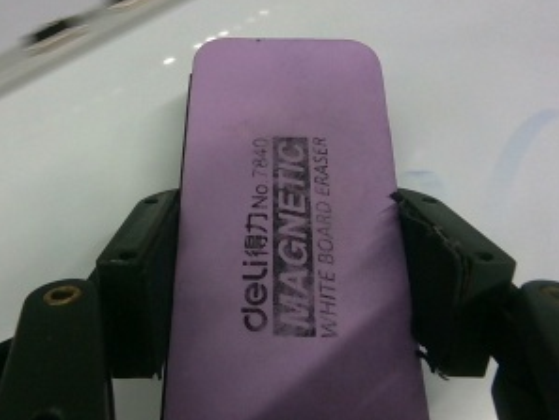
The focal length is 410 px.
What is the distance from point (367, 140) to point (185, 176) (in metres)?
0.041

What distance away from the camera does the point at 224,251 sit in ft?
0.264

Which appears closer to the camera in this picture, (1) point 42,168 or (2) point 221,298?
(2) point 221,298

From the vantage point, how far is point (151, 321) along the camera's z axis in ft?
0.221

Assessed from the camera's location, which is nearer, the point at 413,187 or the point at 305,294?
the point at 305,294

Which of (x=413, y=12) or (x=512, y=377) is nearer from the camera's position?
(x=512, y=377)

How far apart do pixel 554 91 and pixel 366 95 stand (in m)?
0.089

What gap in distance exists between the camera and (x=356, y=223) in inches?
3.36

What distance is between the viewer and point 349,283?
3.20 inches

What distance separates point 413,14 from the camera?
0.513 ft

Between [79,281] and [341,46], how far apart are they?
3.08 inches

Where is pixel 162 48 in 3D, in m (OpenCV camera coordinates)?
(-0.043, -0.059, 0.145)

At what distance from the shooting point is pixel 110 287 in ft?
0.213

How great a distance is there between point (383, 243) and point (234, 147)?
3.7 cm

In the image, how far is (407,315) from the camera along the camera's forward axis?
8.1 cm

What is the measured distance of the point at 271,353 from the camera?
75 mm

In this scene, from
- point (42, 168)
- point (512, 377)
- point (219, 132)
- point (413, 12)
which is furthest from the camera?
point (413, 12)

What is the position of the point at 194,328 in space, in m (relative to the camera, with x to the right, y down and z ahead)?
(-0.016, 0.022, 0.075)

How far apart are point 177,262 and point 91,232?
0.053 meters

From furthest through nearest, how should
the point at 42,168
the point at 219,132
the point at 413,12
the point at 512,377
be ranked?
the point at 413,12 → the point at 42,168 → the point at 219,132 → the point at 512,377

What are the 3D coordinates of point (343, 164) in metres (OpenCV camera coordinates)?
(0.014, -0.010, 0.090)

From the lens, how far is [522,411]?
0.063 meters

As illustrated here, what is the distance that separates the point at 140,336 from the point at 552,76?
15.8 cm
